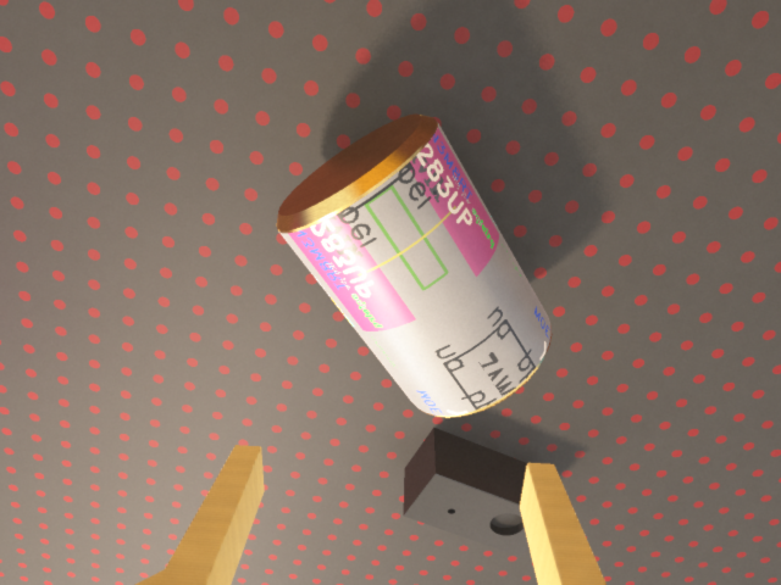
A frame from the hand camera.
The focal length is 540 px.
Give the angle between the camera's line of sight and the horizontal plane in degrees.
60 degrees
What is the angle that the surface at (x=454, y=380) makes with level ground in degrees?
5 degrees
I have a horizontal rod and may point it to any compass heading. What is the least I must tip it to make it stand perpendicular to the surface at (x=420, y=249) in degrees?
70 degrees
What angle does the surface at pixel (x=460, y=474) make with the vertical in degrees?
0 degrees
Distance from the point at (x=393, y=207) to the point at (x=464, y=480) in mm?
184 millimeters
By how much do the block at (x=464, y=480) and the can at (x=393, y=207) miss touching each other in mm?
63 millimeters
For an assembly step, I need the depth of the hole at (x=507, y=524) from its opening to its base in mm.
5 millimeters
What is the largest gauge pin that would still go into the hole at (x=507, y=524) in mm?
20 millimeters
